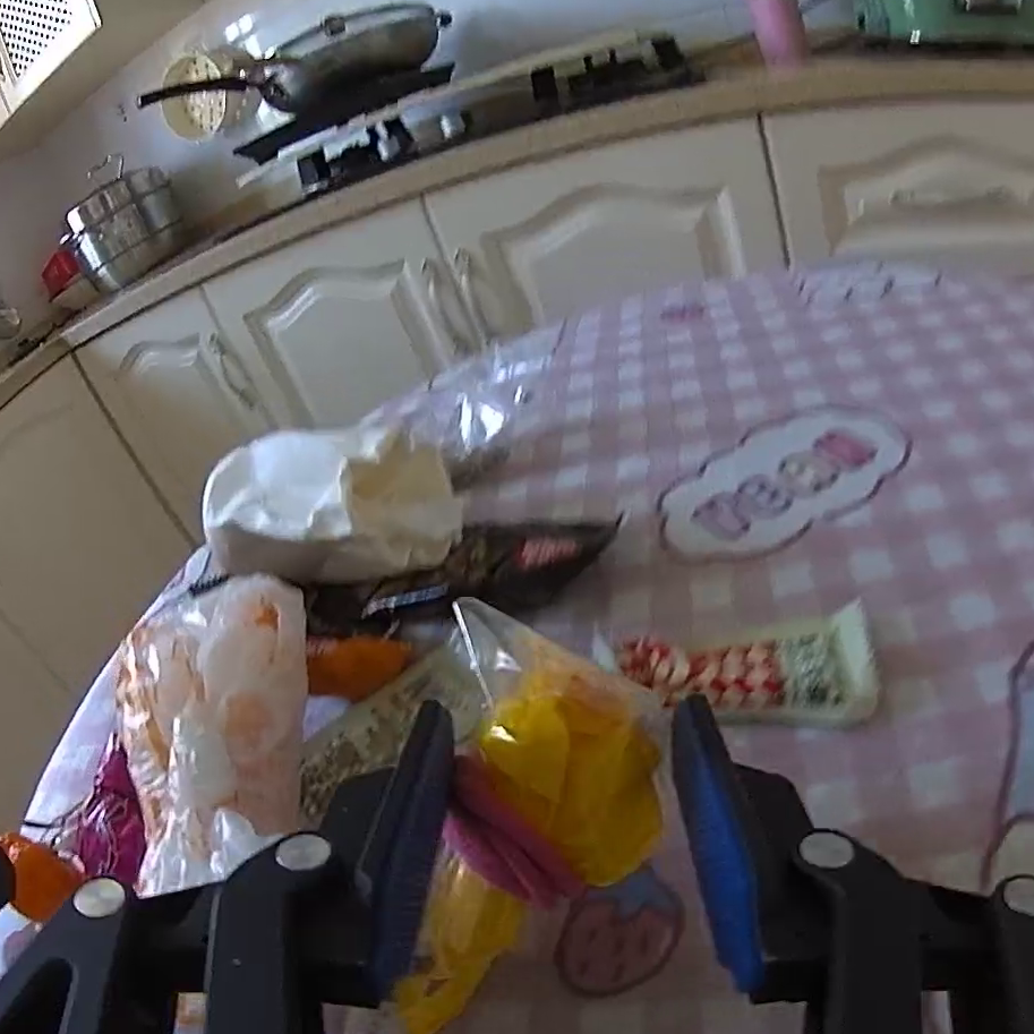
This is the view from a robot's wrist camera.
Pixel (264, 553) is 1.5 in above the table.
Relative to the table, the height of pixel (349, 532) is 1.8 in.
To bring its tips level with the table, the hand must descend 1.5 in.
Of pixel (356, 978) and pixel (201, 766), pixel (356, 978) is higher.
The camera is 5.7 in above the table.
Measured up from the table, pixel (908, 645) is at 0.0 in.
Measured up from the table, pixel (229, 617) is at 2.2 in.
